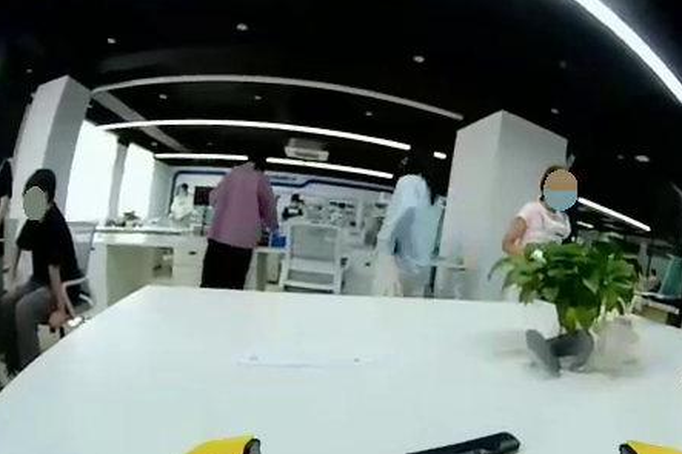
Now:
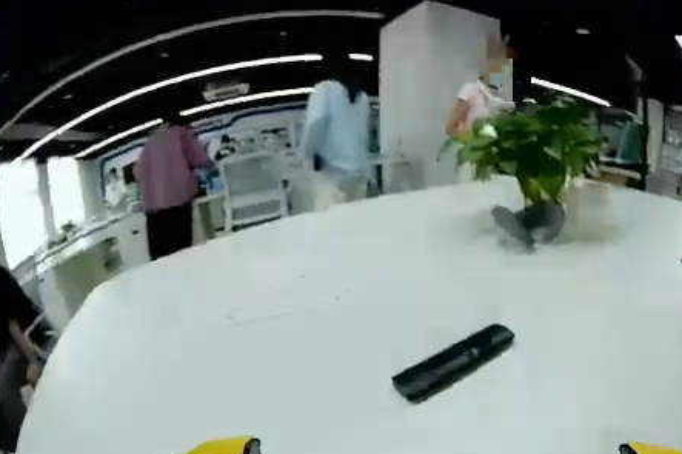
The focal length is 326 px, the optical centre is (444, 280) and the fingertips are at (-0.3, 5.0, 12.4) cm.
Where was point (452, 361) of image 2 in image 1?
out of view
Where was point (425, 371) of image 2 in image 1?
out of view
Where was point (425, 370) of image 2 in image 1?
out of view
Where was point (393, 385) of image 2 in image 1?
out of view
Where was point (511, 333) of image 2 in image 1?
[518, 442]
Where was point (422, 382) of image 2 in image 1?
out of view
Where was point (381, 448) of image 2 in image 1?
out of view
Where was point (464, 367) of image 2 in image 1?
out of view
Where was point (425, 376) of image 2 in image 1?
out of view
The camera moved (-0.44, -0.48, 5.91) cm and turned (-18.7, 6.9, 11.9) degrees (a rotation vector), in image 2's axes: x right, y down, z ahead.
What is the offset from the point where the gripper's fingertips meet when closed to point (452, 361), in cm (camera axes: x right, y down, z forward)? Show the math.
In image 1: out of view, so can't triangulate
Depth: about 33.0 cm
Right of the camera: about 0.8 cm
Down from the camera: about 8.4 cm
Offset = (right, down, depth) - fingertips = (0.8, 8.4, 33.0) - (-0.3, 5.0, 12.4) = (1.1, 3.4, 20.6) cm
Between the fingers? no
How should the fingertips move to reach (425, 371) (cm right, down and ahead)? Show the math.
In image 1: out of view, so can't triangulate
Depth: about 31.8 cm
Right of the camera: about -1.9 cm
Down from the camera: about 9.2 cm
Offset = (right, down, depth) - fingertips = (-1.9, 9.2, 31.8) - (-0.3, 5.0, 12.4) = (-1.6, 4.2, 19.4) cm
Between the fingers? no
